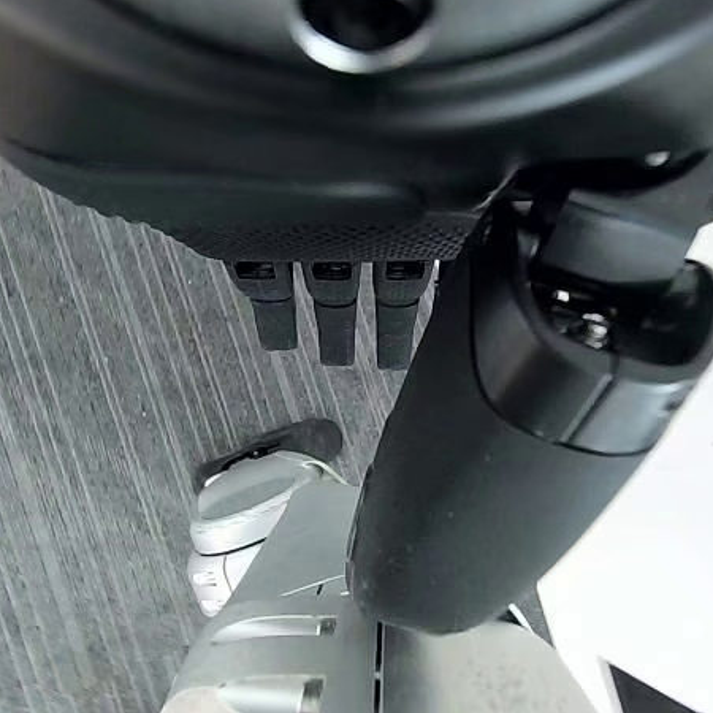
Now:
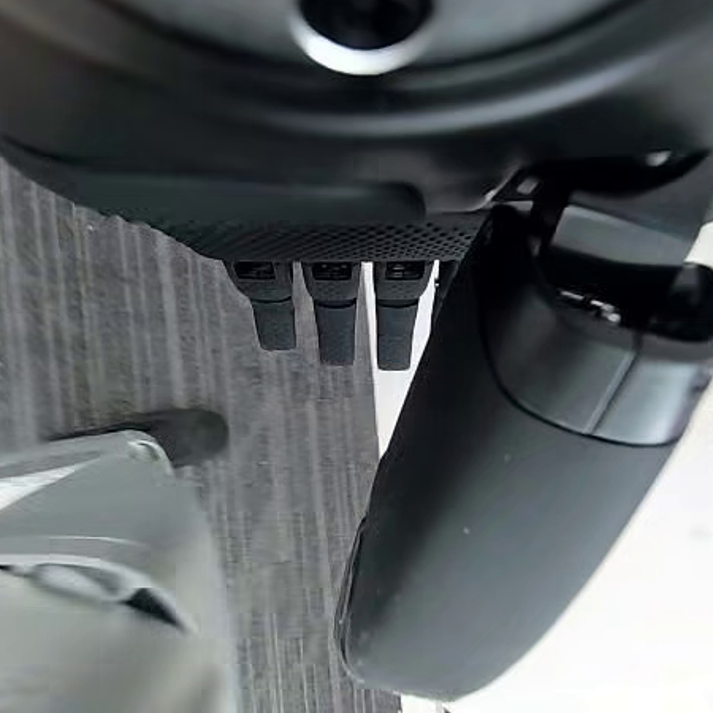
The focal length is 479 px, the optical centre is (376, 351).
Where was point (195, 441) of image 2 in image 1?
[317, 447]
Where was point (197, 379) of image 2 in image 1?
[305, 392]
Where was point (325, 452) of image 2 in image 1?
hidden
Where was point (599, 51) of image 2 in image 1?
on the gripper
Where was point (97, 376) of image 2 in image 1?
[223, 408]
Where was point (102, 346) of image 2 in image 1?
[221, 381]
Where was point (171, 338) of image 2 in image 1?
[275, 361]
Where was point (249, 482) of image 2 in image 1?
hidden
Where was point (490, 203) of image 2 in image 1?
on the gripper
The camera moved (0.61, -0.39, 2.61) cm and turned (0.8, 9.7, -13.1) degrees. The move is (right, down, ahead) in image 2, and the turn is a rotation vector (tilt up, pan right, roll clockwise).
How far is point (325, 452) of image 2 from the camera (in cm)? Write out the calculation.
In image 1: hidden, so can't triangulate
Depth ≈ 63.6 cm
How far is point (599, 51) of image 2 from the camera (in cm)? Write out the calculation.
In image 1: it moves with the camera, so can't triangulate
Depth ≈ 4.3 cm
